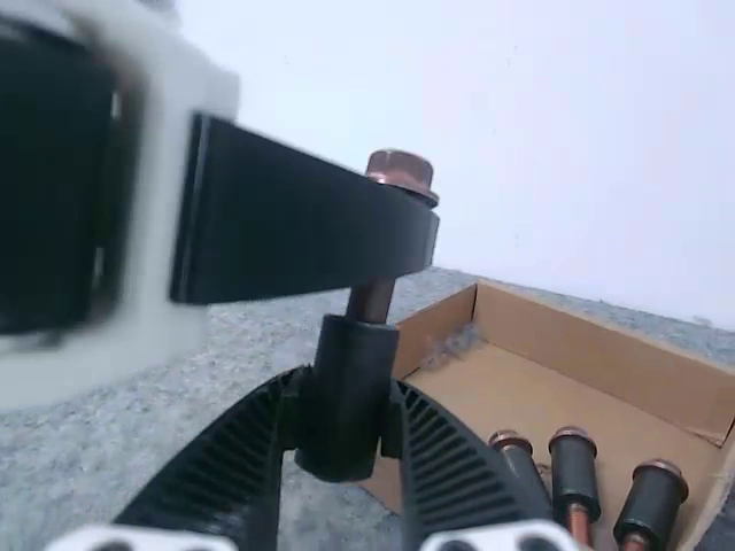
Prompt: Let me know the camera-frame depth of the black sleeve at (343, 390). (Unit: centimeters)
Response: 11.6 cm, roughly.

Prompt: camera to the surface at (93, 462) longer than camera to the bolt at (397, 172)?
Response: Yes

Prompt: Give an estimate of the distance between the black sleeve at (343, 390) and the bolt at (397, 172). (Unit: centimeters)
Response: 5.0 cm or so.

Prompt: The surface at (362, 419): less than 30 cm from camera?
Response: Yes

